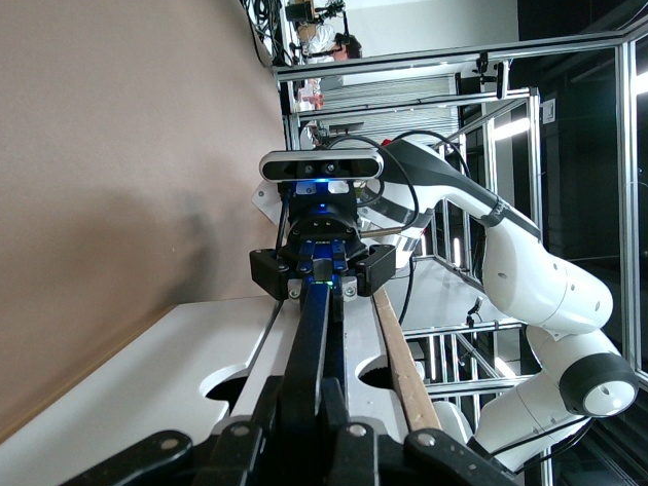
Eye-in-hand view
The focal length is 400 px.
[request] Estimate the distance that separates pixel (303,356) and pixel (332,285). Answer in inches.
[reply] That's roughly 5 in.
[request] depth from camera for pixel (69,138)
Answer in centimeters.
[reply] Pixel (69,138) sits about 27 cm away.
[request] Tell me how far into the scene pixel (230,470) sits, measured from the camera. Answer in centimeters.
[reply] It's 9 cm away.
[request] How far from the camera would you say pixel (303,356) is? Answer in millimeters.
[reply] I'd say 155 mm.
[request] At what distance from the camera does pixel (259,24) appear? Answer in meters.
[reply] Roughly 1.09 m from the viewpoint.
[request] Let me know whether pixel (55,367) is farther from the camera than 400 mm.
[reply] no
